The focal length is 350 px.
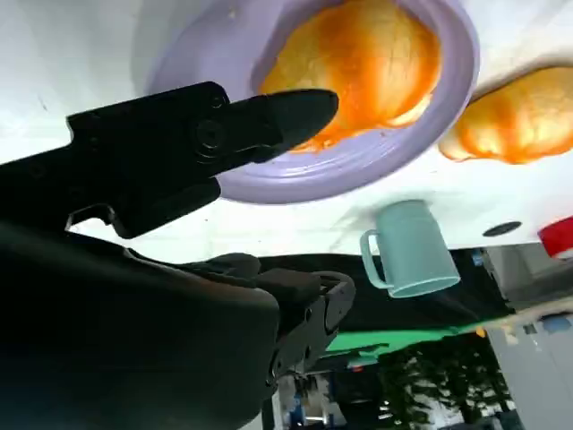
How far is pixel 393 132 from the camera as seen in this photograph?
0.26 meters

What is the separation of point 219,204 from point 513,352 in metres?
2.44

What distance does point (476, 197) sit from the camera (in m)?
0.42

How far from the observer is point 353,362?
1.33m

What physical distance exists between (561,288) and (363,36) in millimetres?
1982

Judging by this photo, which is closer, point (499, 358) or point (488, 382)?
point (499, 358)

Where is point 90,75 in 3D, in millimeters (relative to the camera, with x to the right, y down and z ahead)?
(-105, -77, 187)

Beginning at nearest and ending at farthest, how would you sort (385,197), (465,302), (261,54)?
1. (261,54)
2. (385,197)
3. (465,302)

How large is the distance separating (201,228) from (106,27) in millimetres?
241

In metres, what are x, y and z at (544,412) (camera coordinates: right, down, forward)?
(1.463, 1.103, 1.973)

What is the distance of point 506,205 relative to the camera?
18.11 inches

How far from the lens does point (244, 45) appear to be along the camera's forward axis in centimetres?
18.1

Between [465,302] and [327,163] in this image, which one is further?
[465,302]

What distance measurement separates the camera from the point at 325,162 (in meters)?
0.28

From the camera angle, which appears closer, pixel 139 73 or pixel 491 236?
pixel 139 73

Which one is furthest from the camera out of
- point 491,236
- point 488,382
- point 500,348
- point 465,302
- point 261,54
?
point 488,382

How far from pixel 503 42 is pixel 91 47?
23.2 centimetres

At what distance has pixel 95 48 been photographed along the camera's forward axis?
17.3 cm

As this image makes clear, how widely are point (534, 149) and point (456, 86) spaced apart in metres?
0.09

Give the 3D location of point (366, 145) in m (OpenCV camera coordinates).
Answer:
(0.062, -0.057, 0.273)

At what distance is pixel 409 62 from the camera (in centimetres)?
16.5

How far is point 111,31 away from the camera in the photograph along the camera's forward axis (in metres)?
0.17

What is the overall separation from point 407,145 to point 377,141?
0.074ft
